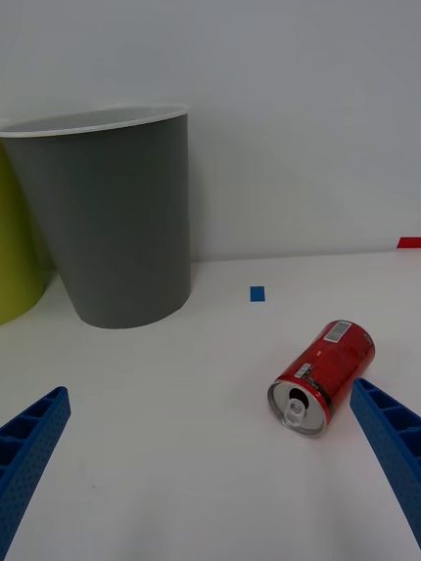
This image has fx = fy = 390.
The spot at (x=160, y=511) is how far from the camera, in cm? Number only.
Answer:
26.7
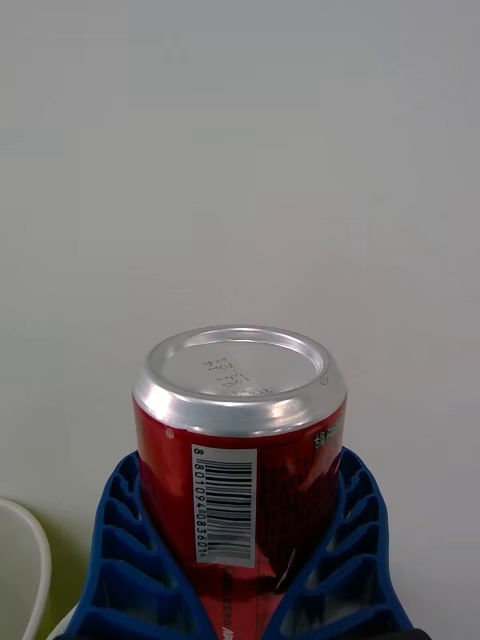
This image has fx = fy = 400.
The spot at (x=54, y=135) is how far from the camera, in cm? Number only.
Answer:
20.4
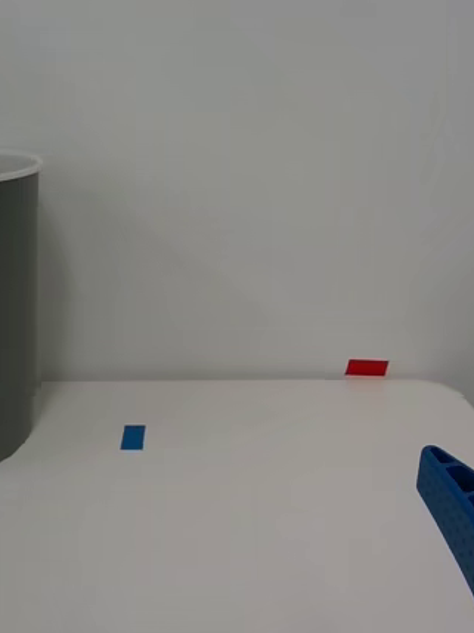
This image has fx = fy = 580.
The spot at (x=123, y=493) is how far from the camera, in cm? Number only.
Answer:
43.9
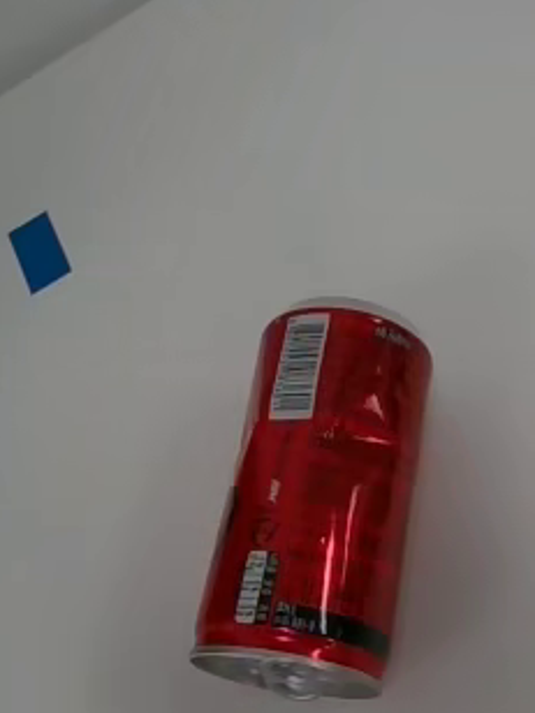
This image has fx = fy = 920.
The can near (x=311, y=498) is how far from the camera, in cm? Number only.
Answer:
23.1
